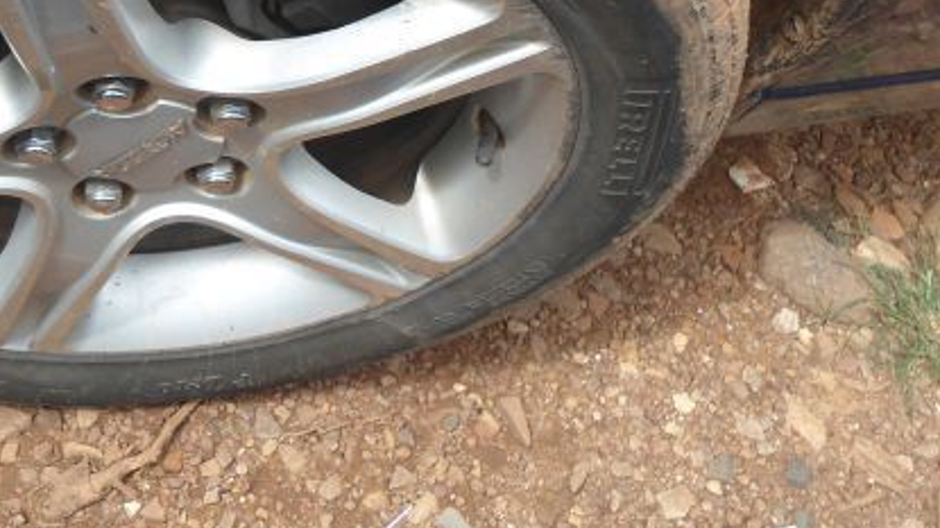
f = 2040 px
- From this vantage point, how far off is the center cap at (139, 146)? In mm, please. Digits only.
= 1123
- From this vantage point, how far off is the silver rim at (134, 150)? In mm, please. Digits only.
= 1125
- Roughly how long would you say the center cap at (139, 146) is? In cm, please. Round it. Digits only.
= 8
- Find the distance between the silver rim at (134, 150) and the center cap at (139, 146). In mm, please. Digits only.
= 5
